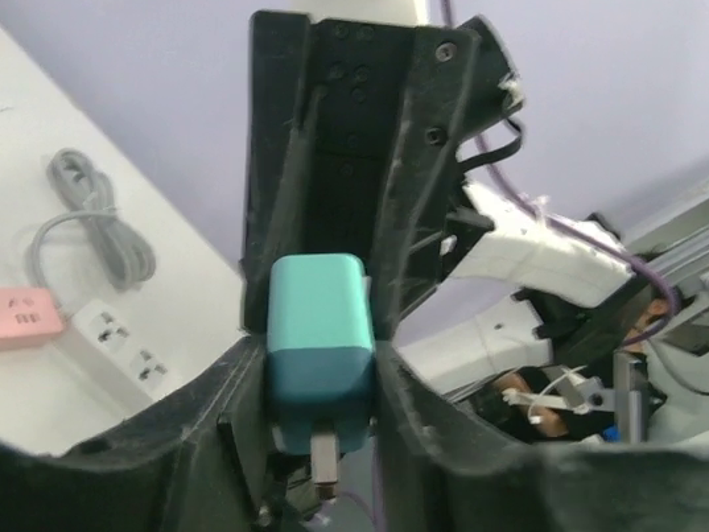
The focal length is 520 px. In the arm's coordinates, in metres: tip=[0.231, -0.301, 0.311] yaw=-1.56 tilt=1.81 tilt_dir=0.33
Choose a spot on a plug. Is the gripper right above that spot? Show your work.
Plug: at (320, 350)
Where the gripper would land: left of the image
Error right in the image: about -0.010 m (as if seen from straight overhead; perspective puts the point's pixel right of the landing spot)
Error up in the image: about -0.021 m
Image right, in the arm's axes = (cos(yaw), sin(yaw)) = (cos(-1.56), sin(-1.56)) = (0.011, -1.000)
Image up, in the arm's axes = (-sin(yaw), cos(yaw)) = (1.000, 0.011)
Move = error right * image right + error up * image up = -0.010 * (0.011, -1.000) + (-0.021) * (1.000, 0.011) = (-0.021, 0.010) m
Target = tip + move = (0.231, -0.301) + (-0.021, 0.010) = (0.210, -0.291) m
Length of the move = sqrt((-0.021)^2 + 0.010^2) = 0.023 m
Lined up (within 0.02 m)? 0.023 >= 0.02, so no
